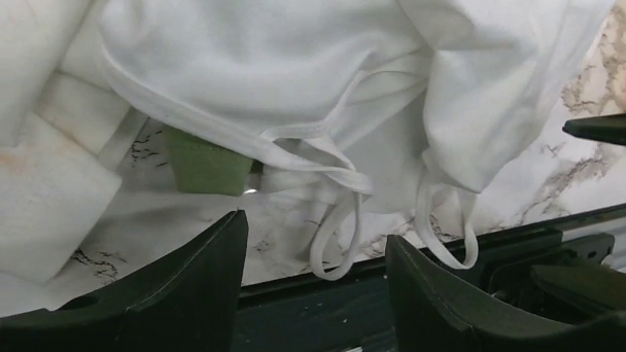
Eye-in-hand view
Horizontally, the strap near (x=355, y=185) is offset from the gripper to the right.
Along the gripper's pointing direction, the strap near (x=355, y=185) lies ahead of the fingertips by 0.03 metres.
